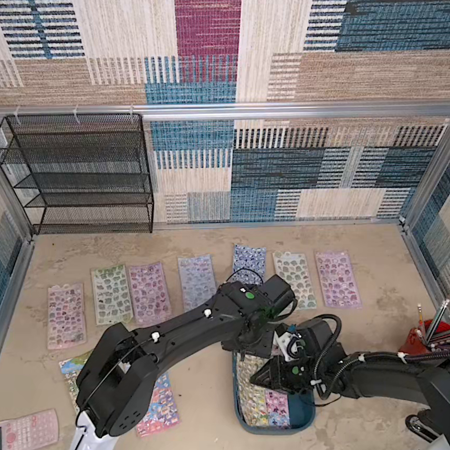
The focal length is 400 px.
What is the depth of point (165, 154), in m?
1.080
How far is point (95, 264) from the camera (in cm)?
115.2
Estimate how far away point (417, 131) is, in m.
1.033
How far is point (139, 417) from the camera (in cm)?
53.5
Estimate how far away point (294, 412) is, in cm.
85.6
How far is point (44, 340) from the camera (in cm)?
98.4
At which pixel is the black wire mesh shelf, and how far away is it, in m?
(69, 172), 1.120 m
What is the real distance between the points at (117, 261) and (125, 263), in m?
0.026
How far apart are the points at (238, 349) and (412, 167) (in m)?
0.756
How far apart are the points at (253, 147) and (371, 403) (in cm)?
69.1
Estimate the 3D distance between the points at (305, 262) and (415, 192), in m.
0.405
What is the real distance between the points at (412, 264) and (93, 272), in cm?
90.6
